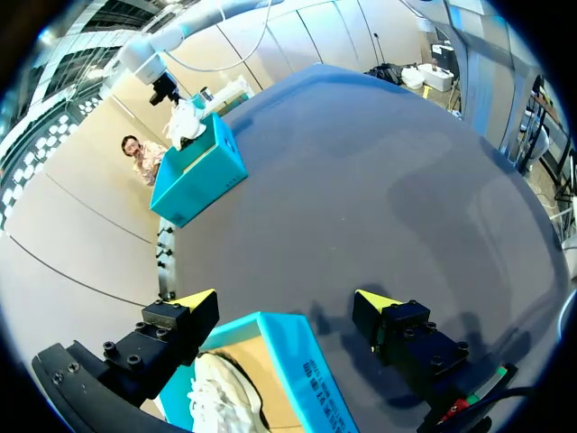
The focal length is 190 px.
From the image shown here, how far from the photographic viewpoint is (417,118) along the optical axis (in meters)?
0.383

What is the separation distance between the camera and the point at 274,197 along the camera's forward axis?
461 millimetres

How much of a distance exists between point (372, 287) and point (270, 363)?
228 millimetres

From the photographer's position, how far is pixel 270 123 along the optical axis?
2.146ft

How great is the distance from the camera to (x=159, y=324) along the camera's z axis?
2.37 inches

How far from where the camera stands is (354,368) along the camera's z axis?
224 millimetres

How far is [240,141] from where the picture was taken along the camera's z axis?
679 mm

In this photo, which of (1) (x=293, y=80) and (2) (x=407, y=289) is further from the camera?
(1) (x=293, y=80)

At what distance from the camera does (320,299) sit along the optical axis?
12.11 inches

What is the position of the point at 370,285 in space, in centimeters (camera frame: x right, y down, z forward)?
(13.9, 10.6, 28.3)

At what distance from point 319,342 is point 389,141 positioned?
1.521 ft

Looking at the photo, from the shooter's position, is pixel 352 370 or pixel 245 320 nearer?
pixel 245 320

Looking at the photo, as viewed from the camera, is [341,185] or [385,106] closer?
[341,185]

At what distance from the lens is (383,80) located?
52.1cm

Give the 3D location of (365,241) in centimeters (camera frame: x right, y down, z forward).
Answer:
(14.2, 3.6, 32.1)

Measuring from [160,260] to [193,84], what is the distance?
2.169 metres

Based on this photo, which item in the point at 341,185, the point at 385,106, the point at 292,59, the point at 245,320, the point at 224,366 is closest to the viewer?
the point at 245,320

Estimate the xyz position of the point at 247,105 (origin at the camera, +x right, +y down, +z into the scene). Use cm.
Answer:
(-20.8, -62.2, 87.0)

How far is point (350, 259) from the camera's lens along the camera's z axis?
0.319 meters

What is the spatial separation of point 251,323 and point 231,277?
0.724 feet

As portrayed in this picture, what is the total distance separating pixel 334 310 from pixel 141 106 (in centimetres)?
298.5

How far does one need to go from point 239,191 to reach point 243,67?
2052 mm

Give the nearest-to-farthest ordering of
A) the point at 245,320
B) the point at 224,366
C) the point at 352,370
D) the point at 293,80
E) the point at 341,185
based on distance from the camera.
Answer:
the point at 245,320, the point at 352,370, the point at 224,366, the point at 341,185, the point at 293,80
